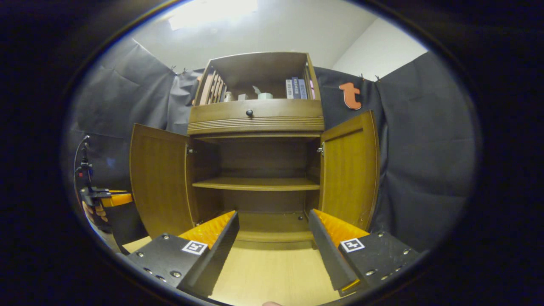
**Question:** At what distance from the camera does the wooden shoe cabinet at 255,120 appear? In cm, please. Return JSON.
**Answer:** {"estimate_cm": 49.0}

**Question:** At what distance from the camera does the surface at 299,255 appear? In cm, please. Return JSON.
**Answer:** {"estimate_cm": 43.3}

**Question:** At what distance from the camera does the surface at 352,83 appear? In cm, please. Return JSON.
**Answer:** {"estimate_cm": 89.8}

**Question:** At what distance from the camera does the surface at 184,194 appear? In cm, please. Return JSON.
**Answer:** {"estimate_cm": 44.3}

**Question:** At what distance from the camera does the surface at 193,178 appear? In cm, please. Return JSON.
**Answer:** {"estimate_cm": 51.2}

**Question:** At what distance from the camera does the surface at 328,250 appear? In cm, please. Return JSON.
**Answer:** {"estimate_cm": 7.4}

